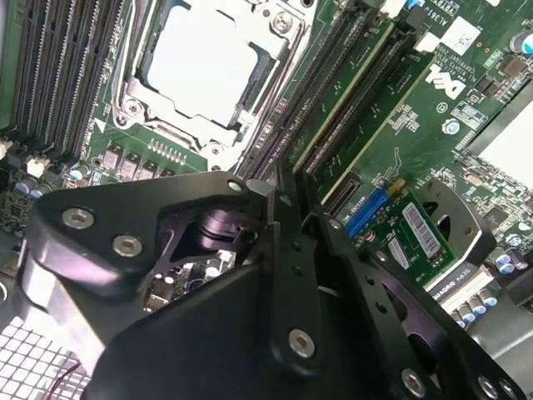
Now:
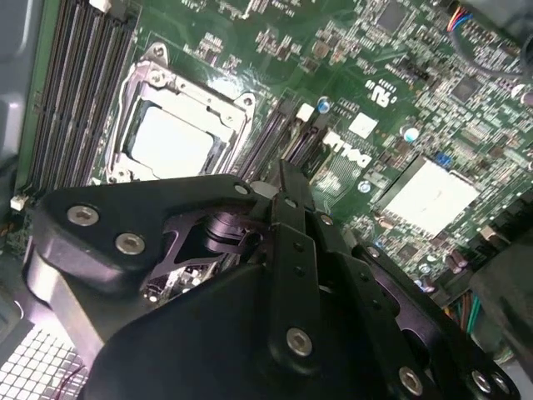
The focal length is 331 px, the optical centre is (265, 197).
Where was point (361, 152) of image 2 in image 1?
[453, 77]
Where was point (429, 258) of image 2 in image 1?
[521, 227]
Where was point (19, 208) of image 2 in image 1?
[1, 157]
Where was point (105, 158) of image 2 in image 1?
[111, 89]
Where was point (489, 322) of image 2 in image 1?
out of view
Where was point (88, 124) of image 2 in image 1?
[90, 39]
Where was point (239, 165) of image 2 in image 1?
[288, 98]
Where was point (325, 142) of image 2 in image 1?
[418, 49]
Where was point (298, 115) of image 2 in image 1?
[384, 8]
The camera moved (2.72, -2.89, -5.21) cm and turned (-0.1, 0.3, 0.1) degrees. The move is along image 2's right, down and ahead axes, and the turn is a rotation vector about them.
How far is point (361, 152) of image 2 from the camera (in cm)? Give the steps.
Match in image 1: (453, 77)
Lens distortion: small
Without the rotation = (453, 77) rotated by (0.1, -0.3, -0.1) degrees = (451, 76)
Parallax in x = 451 − 361 = 90 px
Pixels from centre = 451 − 265 = 186 px
Depth = (focal length × move right − pixels from centre × move ahead) / parallax = (331 × 2.72 − 186 × (-5.21)) / 90 = (900.32 − (-969.06)) / 90 = 1869.38 / 90 = 20.8 cm
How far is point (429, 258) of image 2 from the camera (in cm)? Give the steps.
Match in image 1: (521, 227)
Lens distortion: small
Without the rotation = (521, 227) rotated by (0.1, -0.3, -0.1) degrees = (518, 226)
Parallax in x = 518 − 429 = 89 px
Pixels from centre = 518 − 265 = 253 px
Depth = (focal length × move right − pixels from centre × move ahead) / parallax = (331 × 2.72 − 253 × (-5.21)) / 89 = (900.32 − (-1318.13)) / 89 = 2218.45 / 89 = 24.9 cm
